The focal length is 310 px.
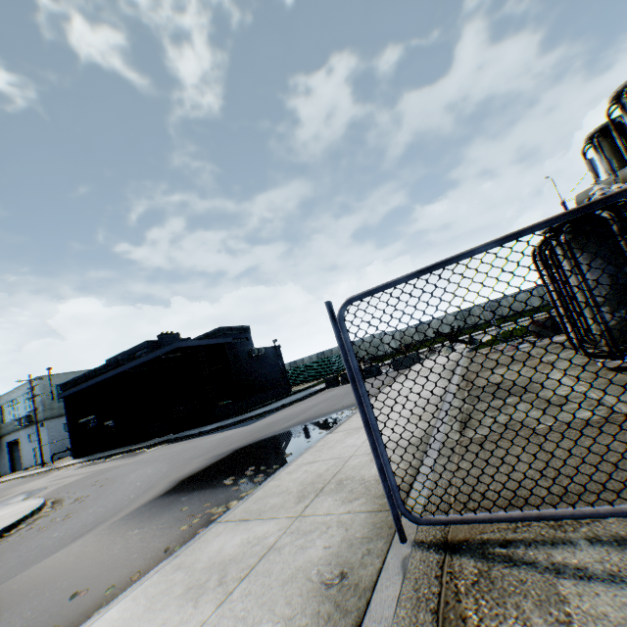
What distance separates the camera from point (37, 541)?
6.90 m

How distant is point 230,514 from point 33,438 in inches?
1896

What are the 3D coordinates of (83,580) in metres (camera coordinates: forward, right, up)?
(4.32, -3.16, -3.68)

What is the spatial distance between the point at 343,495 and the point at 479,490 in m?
1.63

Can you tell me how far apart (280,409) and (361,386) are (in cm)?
1696

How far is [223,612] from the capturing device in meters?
2.52

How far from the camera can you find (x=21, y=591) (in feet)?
15.1

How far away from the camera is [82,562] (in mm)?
4938

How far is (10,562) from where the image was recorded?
19.7 feet

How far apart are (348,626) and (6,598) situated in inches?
223

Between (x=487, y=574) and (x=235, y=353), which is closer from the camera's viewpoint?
(x=487, y=574)

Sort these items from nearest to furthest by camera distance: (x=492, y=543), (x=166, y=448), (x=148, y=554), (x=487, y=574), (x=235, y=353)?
(x=487, y=574), (x=492, y=543), (x=148, y=554), (x=166, y=448), (x=235, y=353)

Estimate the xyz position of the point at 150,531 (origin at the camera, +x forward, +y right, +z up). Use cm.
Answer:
(539, -281, -375)

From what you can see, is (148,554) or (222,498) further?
(222,498)

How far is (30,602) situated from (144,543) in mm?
1355

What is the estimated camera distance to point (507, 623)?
1738 mm

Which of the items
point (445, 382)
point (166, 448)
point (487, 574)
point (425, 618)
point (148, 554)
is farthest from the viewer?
point (166, 448)

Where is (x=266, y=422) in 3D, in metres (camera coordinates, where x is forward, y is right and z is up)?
(14.96, -2.22, -5.21)

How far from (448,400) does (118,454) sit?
2373 centimetres

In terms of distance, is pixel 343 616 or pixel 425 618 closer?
pixel 425 618

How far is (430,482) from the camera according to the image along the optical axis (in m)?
3.63

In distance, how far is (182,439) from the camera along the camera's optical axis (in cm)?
1902

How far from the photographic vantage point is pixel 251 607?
8.13 feet
